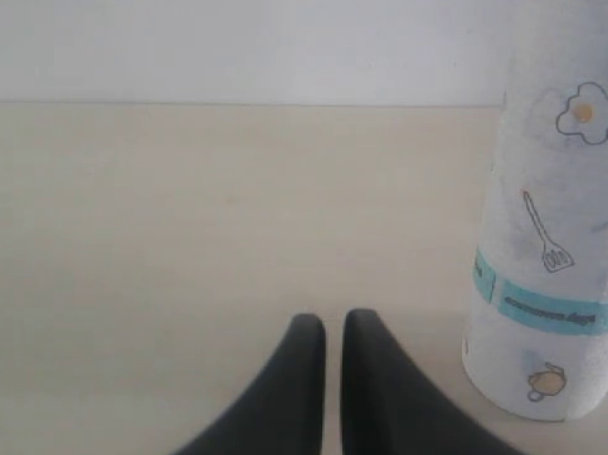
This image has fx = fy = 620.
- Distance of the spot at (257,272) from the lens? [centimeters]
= 43.1
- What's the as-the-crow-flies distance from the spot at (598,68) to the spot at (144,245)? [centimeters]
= 33.1
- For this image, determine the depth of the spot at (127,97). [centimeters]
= 68.4
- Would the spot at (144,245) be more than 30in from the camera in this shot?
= no
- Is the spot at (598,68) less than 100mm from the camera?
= no
